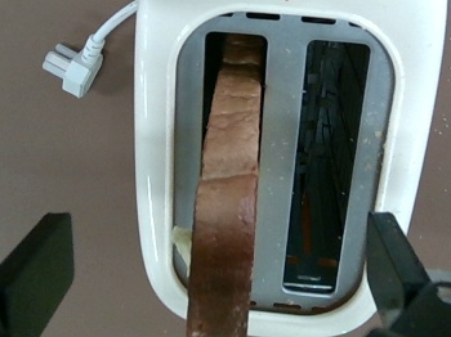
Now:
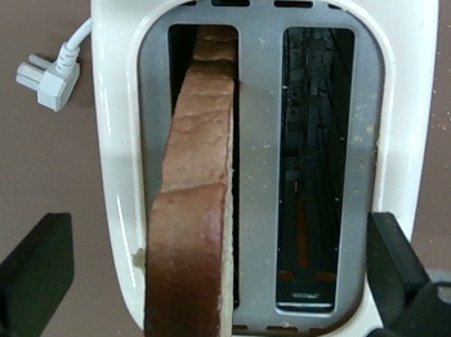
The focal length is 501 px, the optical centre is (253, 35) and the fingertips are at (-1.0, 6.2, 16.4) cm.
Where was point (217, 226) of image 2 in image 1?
[251, 211]
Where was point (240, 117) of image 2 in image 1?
[263, 116]
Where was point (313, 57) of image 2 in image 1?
[325, 61]
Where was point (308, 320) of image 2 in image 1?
[311, 300]
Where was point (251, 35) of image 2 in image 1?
[279, 45]
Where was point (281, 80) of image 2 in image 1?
[302, 86]
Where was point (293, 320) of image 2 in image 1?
[297, 299]
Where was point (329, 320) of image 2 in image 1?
[329, 301]
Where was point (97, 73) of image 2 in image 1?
[139, 72]
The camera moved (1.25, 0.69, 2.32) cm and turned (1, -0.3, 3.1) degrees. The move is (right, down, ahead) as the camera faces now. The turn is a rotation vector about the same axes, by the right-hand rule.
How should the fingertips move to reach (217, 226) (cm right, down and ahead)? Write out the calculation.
Same point in image 1: (251, 211)
Lens distortion: small
Corrected for the turn = (251, 211) rotated by (-1, 0.3, -3.1) degrees = (263, 221)
Shift in x = 263 − 217 = 46 px
Pixels from centre = 263 − 253 = 10 px
Depth = (focal length × move right − pixels from centre × move ahead) ÷ shift = (501 × 1.25 − 10 × 2.32) ÷ 46 = (626.25 − 23.2) ÷ 46 = 603.05 ÷ 46 = 13.1 cm
Right of the camera = (x − centre x) × depth ÷ focal length = (217 − 253) × 13.1 ÷ 501 = -0.9 cm
Down from the camera = (y − centre y) × depth ÷ focal length = (226 − 35) × 13.1 ÷ 501 = 5.0 cm
Offset = (right, down, depth) − fingertips = (-0.9, 5.0, 13.1) − (-1.0, 6.2, 16.4) = (0.1, -1.2, -3.3) cm
If I closed now, would that point be between the fingertips? maybe
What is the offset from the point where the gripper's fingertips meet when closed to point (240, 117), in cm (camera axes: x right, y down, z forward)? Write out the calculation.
Same point in image 1: (263, 116)
Lens distortion: small
Corrected for the turn = (263, 116) rotated by (-1, 0.3, -3.1) degrees = (270, 124)
Shift in x = 270 − 240 = 30 px
Pixels from centre = 270 − 253 = 17 px
Depth = (focal length × move right − pixels from centre × move ahead) ÷ shift = (501 × 1.25 − 17 × 2.32) ÷ 30 = (626.25 − 39.44) ÷ 30 = 586.81 ÷ 30 = 19.6 cm
Right of the camera = (x − centre x) × depth ÷ focal length = (240 − 253) × 19.6 ÷ 501 = -0.5 cm
Down from the camera = (y − centre y) × depth ÷ focal length = (117 − 35) × 19.6 ÷ 501 = 3.2 cm
Offset = (right, down, depth) − fingertips = (-0.5, 3.2, 19.6) − (-1.0, 6.2, 16.4) = (0.5, -3.0, 3.2) cm
If I closed now, would that point be between the fingertips? no
